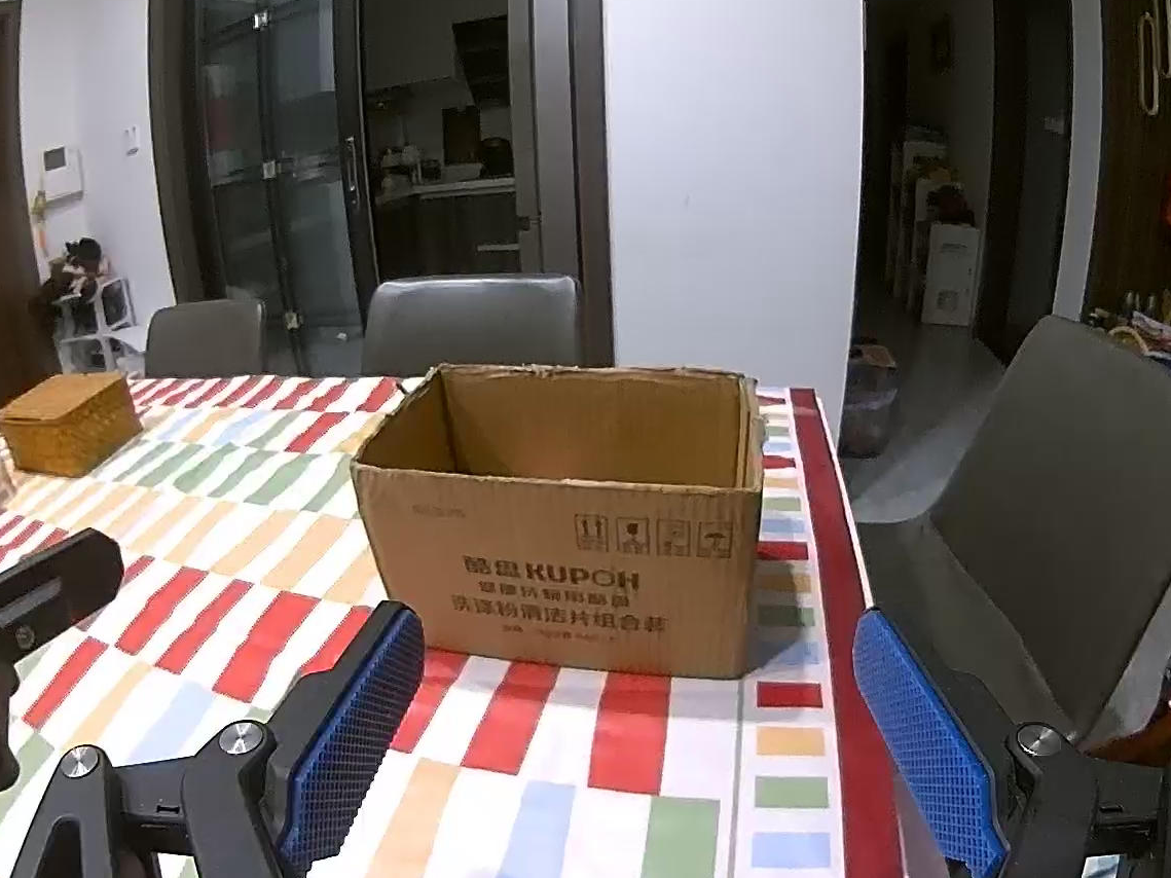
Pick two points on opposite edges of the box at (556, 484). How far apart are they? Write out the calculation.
Actual span ≈ 20.3 cm
Edges: (548, 662), (562, 368)
Apparent span = sqrt((562 - 548)^2 + (662 - 368)^2) = 294 px
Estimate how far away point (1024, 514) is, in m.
0.680
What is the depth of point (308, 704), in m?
0.083
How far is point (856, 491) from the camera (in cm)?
187.6
